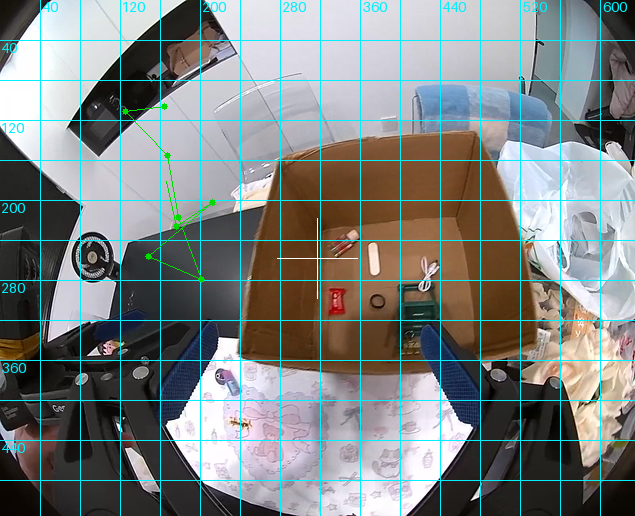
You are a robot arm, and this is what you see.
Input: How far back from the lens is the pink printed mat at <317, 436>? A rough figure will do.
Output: It's about 33 cm away.
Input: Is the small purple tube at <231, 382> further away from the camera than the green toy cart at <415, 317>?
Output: Yes.
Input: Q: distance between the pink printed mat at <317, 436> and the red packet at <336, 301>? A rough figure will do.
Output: I get 24 cm.
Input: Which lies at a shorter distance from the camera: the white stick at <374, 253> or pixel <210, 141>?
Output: The white stick at <374, 253> is closer to the camera.
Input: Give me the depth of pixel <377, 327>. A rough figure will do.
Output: That's 37 cm.
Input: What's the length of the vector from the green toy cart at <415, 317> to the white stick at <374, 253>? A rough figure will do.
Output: Approximately 13 cm.
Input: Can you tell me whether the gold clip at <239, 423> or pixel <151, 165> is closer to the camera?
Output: the gold clip at <239, 423>
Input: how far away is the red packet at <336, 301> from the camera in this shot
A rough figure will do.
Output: Approximately 40 cm.
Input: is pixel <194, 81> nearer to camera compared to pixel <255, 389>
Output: No.
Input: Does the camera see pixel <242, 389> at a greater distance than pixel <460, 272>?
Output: Yes.
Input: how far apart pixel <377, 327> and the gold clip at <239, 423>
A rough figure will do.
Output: 33 cm
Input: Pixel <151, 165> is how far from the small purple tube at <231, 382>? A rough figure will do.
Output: 128 cm
